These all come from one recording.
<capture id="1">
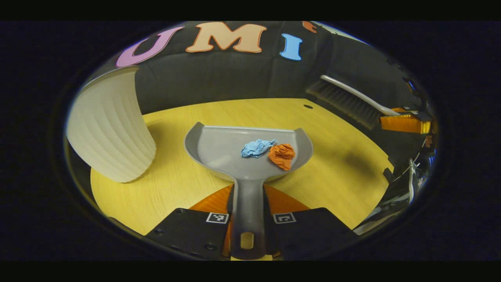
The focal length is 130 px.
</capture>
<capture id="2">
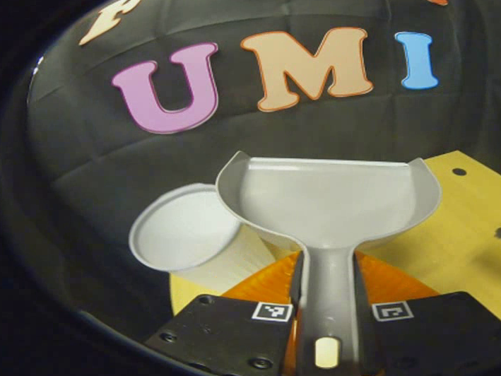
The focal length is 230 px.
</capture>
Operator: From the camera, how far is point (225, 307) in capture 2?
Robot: I'd estimate 7.7 cm.
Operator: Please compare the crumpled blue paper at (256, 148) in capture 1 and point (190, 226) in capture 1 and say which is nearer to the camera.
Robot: The nearer one is point (190, 226) in capture 1.
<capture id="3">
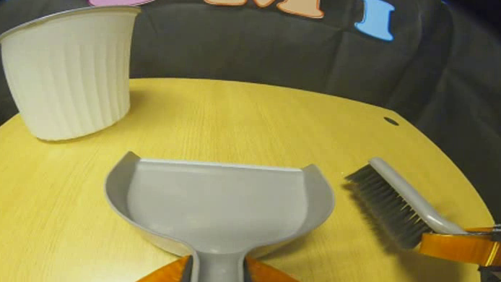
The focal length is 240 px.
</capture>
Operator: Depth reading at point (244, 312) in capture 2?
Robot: Depth: 7.4 cm.
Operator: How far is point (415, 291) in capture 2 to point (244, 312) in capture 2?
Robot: Roughly 7.4 cm in a straight line.
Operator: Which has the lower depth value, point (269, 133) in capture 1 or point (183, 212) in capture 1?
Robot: Going with point (183, 212) in capture 1.
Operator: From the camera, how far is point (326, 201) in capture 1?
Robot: About 18.5 cm.
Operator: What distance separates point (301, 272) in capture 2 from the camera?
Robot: Point (301, 272) in capture 2 sits about 10.9 cm away.
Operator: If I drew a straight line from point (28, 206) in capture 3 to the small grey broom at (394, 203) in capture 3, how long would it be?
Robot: Approximately 35.3 cm.
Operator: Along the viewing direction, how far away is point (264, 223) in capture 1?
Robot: Maybe 6.5 cm.
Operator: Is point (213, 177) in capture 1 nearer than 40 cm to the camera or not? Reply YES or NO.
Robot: YES
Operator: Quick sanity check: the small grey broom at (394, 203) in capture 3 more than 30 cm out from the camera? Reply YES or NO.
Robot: NO
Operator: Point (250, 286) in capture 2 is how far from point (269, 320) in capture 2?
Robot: I'd say 3.3 cm.
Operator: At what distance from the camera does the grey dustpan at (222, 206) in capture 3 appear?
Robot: Maybe 17.8 cm.
